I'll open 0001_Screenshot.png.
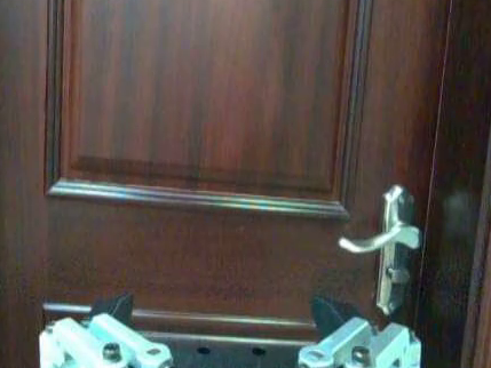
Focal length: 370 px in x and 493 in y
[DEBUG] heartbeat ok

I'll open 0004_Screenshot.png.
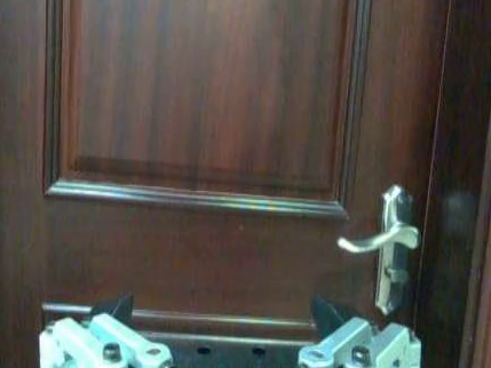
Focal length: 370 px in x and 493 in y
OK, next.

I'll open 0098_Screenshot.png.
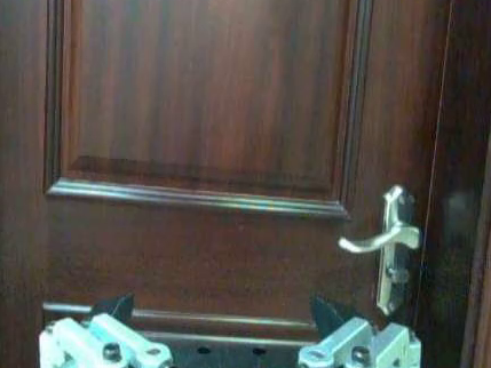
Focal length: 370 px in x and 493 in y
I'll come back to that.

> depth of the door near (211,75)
506 millimeters
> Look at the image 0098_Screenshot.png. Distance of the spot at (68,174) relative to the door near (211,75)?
224 millimeters
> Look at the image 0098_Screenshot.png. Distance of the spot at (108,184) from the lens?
498 millimeters
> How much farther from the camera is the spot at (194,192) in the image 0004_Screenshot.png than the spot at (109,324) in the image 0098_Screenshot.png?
375 millimeters
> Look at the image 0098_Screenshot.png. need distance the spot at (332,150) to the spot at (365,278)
152 millimeters
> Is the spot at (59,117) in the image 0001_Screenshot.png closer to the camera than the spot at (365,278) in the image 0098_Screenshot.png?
yes
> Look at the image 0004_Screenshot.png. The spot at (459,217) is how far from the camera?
509 millimeters
